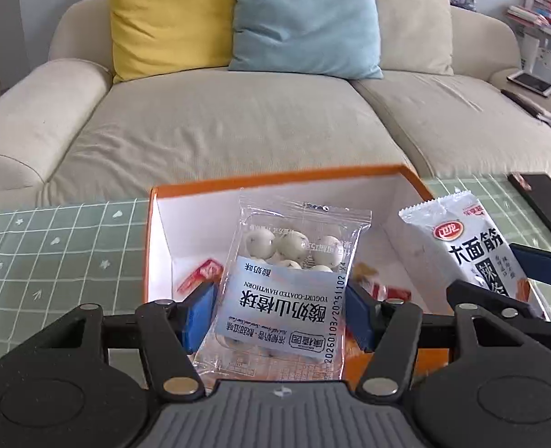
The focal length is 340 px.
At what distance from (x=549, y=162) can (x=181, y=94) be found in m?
0.97

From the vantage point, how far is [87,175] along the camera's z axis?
1.774ft

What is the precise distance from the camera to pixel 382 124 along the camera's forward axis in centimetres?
73.9

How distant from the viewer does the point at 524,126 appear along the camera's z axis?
0.78m

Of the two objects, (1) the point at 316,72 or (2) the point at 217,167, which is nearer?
(2) the point at 217,167

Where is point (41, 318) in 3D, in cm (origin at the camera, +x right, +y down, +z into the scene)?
(-28.3, 11.7, 32.8)

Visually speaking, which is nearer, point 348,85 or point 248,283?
point 248,283

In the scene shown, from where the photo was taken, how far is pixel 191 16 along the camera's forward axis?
825 mm

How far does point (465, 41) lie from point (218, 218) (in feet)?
4.27

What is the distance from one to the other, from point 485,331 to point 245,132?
602 mm

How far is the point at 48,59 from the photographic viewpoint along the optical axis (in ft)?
2.90

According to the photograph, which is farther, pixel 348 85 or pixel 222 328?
pixel 348 85

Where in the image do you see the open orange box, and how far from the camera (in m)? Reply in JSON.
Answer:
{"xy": [146, 249], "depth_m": 0.275}

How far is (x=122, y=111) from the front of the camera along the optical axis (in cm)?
70.6

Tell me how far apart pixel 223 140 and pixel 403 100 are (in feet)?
1.60

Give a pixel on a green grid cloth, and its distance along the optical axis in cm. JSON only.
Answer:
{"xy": [44, 249], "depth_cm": 40.7}

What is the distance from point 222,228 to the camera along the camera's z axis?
15.29 inches

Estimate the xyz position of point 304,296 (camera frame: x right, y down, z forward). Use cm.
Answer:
(1.2, 3.0, 14.0)

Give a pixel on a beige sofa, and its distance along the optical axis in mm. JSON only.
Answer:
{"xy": [235, 131], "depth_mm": 636}

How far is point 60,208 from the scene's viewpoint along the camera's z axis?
1.550ft
